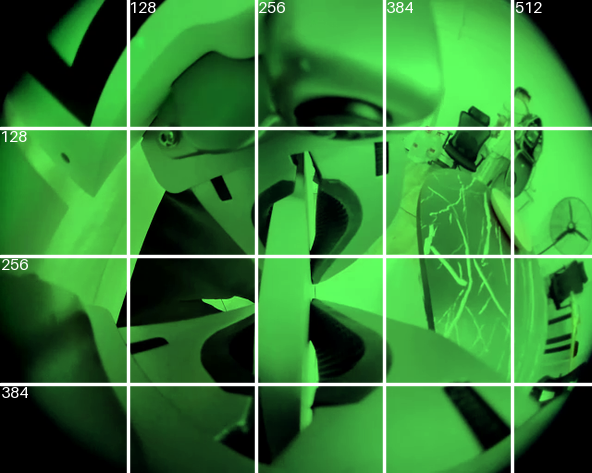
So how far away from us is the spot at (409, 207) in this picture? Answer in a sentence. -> Its depth is about 1120 millimetres.
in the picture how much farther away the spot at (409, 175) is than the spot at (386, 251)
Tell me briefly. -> Estimated 457 millimetres.
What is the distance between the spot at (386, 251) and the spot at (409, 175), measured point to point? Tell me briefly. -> approx 1216 millimetres
